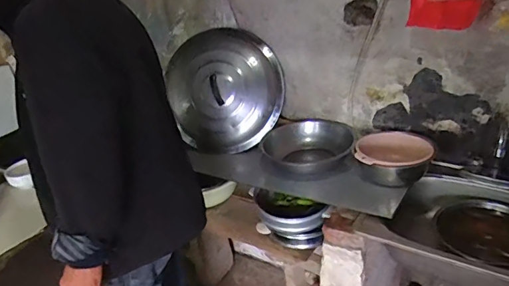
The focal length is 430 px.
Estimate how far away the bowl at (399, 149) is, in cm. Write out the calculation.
Edge pixels: (354, 149), (434, 149)
True size ≈ 22.8 cm
Apparent size = 434 − 354 = 80 px
Distance = focal length × true size / apparent size = 430 × 22.8 / 80 = 122.5 cm
